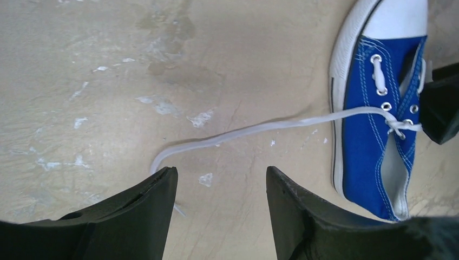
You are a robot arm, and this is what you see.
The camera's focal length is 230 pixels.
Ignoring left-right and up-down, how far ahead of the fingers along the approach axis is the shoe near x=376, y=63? ~4.6 in
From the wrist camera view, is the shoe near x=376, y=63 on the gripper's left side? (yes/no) no
